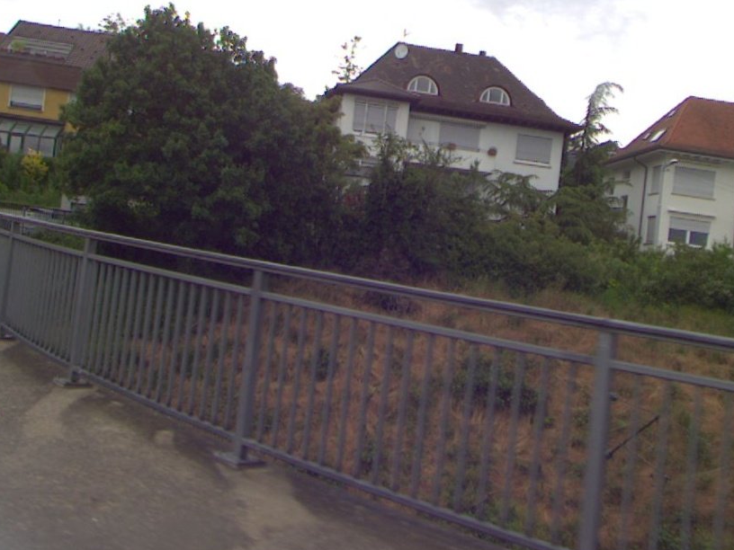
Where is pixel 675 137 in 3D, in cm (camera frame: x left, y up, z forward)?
(-2064, 886, 5912)

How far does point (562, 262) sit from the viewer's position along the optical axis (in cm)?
3548

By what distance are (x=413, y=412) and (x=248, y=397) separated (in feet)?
17.0

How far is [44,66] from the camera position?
51455 millimetres

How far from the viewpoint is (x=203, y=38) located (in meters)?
30.9

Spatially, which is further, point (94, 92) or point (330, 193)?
point (330, 193)

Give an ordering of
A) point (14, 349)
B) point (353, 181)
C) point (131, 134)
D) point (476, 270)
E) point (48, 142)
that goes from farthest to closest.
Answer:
1. point (48, 142)
2. point (476, 270)
3. point (353, 181)
4. point (131, 134)
5. point (14, 349)

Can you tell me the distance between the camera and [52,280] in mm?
7801

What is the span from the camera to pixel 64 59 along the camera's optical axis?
52.0 meters

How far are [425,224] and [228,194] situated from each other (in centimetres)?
922

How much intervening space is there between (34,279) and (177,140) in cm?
2037

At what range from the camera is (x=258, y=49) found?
1286 inches

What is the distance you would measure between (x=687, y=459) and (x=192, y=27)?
71.6ft

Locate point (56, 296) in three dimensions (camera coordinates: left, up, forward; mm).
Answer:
(2674, -170, 7656)

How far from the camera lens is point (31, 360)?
7.97 m

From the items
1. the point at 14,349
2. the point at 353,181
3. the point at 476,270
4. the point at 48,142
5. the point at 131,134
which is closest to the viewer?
the point at 14,349

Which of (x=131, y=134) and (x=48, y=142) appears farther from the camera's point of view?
(x=48, y=142)

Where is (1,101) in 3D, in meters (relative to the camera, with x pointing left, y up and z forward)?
(21.28, 9.77, 51.44)

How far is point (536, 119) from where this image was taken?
184 ft

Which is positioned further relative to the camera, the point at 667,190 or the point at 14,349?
the point at 667,190

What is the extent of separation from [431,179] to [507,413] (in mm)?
9401

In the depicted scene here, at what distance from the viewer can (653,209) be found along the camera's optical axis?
59.1 m

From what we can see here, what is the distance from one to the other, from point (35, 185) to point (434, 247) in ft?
81.9
